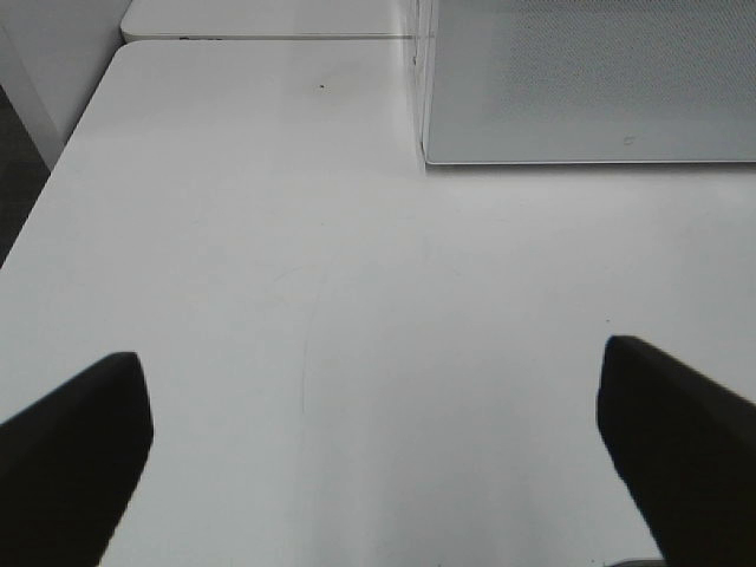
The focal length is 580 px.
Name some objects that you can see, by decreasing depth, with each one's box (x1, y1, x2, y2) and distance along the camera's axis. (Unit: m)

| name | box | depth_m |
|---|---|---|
| gray metal panel | [0, 0, 130, 168] | 0.564 |
| gray metal panel | [423, 0, 756, 163] | 0.463 |

